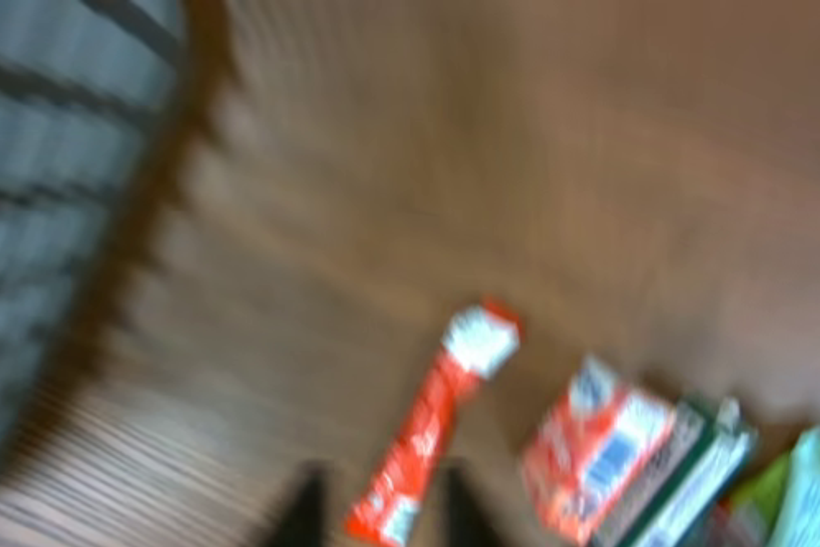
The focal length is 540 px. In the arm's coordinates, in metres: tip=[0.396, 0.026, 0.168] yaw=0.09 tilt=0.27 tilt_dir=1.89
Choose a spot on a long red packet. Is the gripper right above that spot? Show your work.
Long red packet: at (479, 340)
Spot straight below the gripper: (409, 292)
Error right in the picture ≈ 0.036 m
Error up in the picture ≈ -0.021 m
Picture right, in the arm's axes = (cos(yaw), sin(yaw)) = (cos(0.09), sin(0.09)) = (0.996, 0.090)
Picture up, in the arm's axes = (-sin(yaw), cos(yaw)) = (-0.090, 0.996)
Move = error right * picture right + error up * picture up = 0.036 * (0.996, 0.090) + (-0.021) * (-0.090, 0.996) = (0.038, -0.018) m
Goal = tip + move = (0.396, 0.026) + (0.038, -0.018) = (0.434, 0.008) m
Distance to move = sqrt(0.038^2 + (-0.018)^2) = 0.042 m
Lined up (within 0.02 m)? 0.042 >= 0.02, so no
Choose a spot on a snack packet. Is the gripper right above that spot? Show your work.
Snack packet: at (608, 425)
Spot straight below the gripper: (409, 292)
Error right in the picture ≈ 0.088 m
Error up in the picture ≈ -0.048 m
Picture right, in the arm's axes = (cos(yaw), sin(yaw)) = (cos(0.09), sin(0.09)) = (0.996, 0.090)
Picture up, in the arm's axes = (-sin(yaw), cos(yaw)) = (-0.090, 0.996)
Move = error right * picture right + error up * picture up = 0.088 * (0.996, 0.090) + (-0.048) * (-0.090, 0.996) = (0.092, -0.040) m
Goal = tip + move = (0.396, 0.026) + (0.092, -0.040) = (0.488, -0.014) m
Distance to move = sqrt(0.092^2 + (-0.040)^2) = 0.100 m
Lined up (within 0.02 m)? 0.100 >= 0.02, so no
